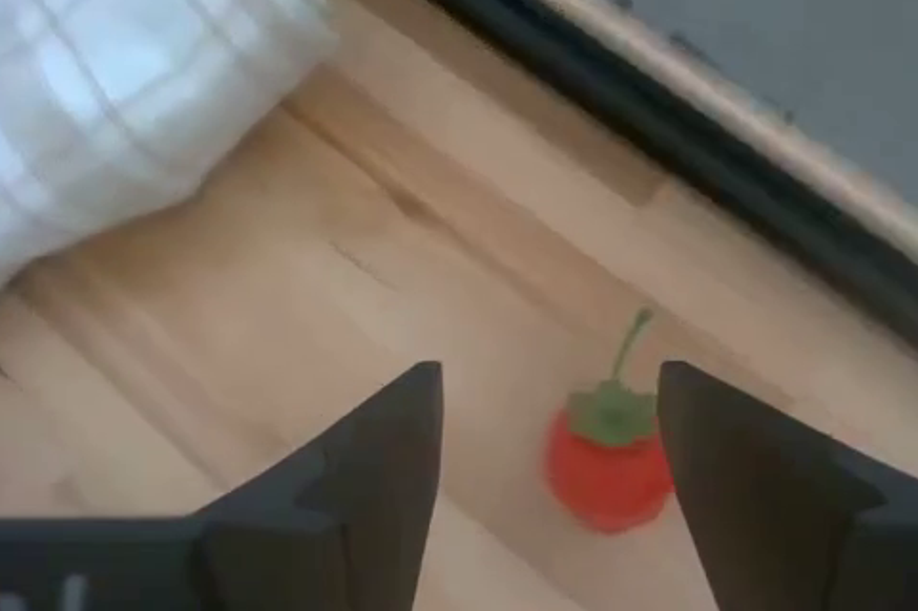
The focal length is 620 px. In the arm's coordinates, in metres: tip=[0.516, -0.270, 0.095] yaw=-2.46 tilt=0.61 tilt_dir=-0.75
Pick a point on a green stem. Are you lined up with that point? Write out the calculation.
Green stem: pixel (644, 317)
Where the gripper would land, going straight down: (561, 402)
Offset right in the picture ≈ 0.028 m
Offset up in the picture ≈ 0.028 m
Picture right, in the arm's axes = (cos(yaw), sin(yaw)) = (cos(-2.46), sin(-2.46)) = (-0.777, -0.630)
Picture up, in the arm's axes = (-sin(yaw), cos(yaw)) = (0.630, -0.777)
Move = offset right × picture right + offset up × picture up = 0.028 × (-0.777, -0.630) + 0.028 × (0.630, -0.777) = (-0.004, -0.039) m
Goal = tip + move = (0.516, -0.270) + (-0.004, -0.039) = (0.512, -0.309) m
Distance to move = √((-0.004)² + (-0.039)²) = 0.039 m
Lined up (within 0.02 m)? 0.039 ≥ 0.02, so no
